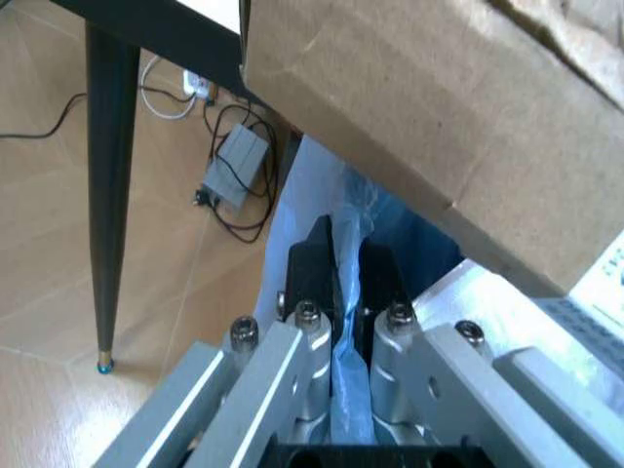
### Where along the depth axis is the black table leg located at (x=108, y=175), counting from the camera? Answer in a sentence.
From where the picture was taken, the black table leg located at (x=108, y=175) is about 382 millimeters away.

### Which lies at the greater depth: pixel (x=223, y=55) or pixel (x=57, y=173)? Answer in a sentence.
Between pixel (x=57, y=173) and pixel (x=223, y=55), the one that lies farther from the camera is pixel (x=57, y=173).

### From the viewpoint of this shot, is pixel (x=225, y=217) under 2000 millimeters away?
yes

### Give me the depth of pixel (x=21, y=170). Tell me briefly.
Pixel (x=21, y=170) appears at a camera distance of 849 millimeters.

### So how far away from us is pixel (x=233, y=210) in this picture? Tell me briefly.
The range from the camera to pixel (x=233, y=210) is 1038 millimeters.

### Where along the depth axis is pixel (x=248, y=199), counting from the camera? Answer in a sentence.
Seen from the camera, pixel (x=248, y=199) lies at a depth of 1077 millimeters.

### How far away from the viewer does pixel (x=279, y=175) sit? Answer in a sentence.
The distance between the camera and pixel (x=279, y=175) comes out to 1140 millimeters.

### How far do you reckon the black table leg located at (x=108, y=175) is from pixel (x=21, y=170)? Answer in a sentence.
The Euclidean distance from the black table leg located at (x=108, y=175) to pixel (x=21, y=170) measures 715 millimeters.

